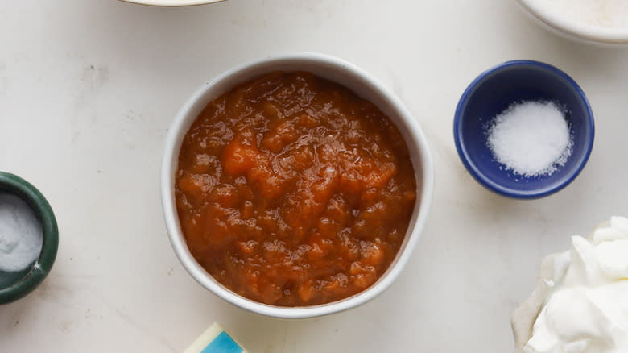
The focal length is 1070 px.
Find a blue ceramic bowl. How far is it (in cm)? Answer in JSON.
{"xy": [506, 94], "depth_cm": 52.0}
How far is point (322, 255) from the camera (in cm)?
47.5
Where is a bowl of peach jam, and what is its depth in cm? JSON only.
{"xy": [296, 186], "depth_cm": 47.5}
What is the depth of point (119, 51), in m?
0.520
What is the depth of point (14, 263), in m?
0.494
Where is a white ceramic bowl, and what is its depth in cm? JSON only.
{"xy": [332, 74], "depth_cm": 49.2}
